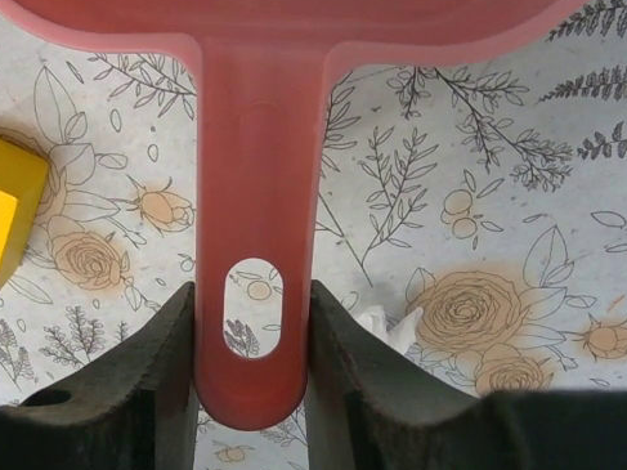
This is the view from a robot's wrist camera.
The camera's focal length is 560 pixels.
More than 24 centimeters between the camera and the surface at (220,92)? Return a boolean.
False
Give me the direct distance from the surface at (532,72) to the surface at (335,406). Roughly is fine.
13 centimeters.
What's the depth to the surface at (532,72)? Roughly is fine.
17 centimeters.
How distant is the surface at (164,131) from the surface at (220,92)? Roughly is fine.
8 centimeters.
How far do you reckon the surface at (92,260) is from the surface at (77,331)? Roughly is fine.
4 centimeters.
